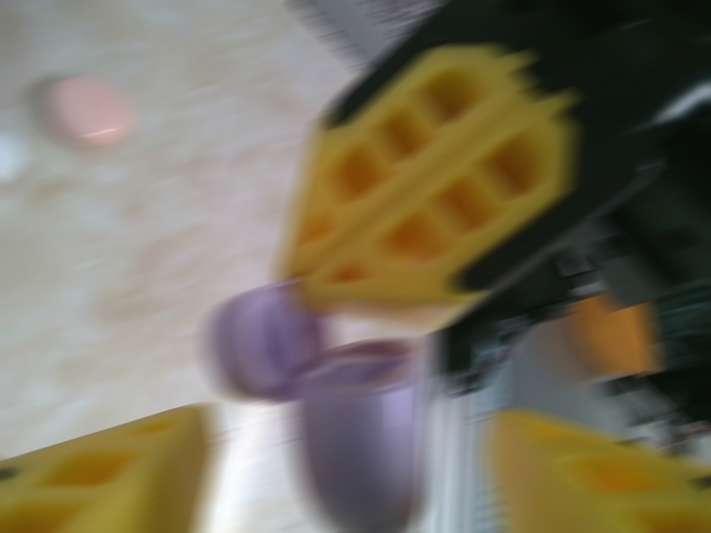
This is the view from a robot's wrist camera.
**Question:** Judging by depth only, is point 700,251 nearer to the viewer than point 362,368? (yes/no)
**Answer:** no

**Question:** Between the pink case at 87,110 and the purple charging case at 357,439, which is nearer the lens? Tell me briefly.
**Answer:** The purple charging case, I think.

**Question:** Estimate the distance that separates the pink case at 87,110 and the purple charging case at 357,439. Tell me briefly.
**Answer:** Around 30.6 cm.

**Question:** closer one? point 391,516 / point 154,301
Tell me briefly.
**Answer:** Closer: point 391,516

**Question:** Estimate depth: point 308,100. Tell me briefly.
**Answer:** Roughly 47.4 cm from the viewpoint.

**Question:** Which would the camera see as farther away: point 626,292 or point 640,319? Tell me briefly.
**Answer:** Point 640,319, it's more distant.

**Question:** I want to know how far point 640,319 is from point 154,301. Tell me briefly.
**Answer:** roughly 84.4 cm

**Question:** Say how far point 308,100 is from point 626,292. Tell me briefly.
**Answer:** Somewhere around 41.9 cm.

